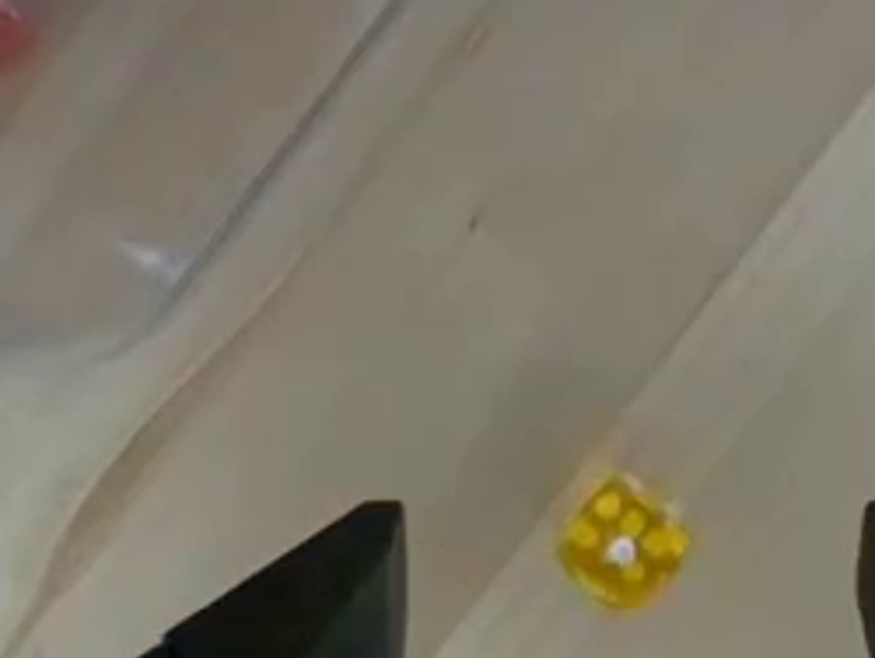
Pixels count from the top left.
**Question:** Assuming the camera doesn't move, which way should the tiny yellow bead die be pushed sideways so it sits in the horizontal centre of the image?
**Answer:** left

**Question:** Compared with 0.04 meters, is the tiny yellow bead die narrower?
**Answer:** yes

